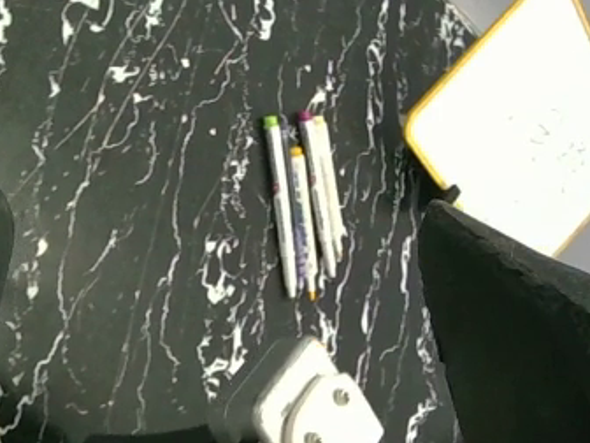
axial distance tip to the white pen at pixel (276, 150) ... 22cm
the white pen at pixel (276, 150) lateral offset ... Right: 4cm
